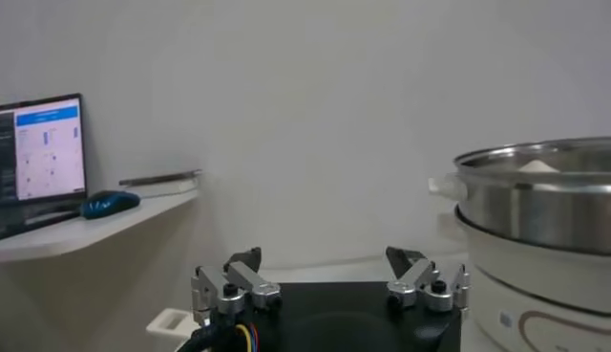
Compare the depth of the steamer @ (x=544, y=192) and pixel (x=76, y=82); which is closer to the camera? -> steamer @ (x=544, y=192)
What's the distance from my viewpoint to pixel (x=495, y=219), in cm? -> 34.0
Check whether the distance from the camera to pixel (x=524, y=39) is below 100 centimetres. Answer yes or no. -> yes
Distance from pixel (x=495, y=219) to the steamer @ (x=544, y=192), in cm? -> 6.0
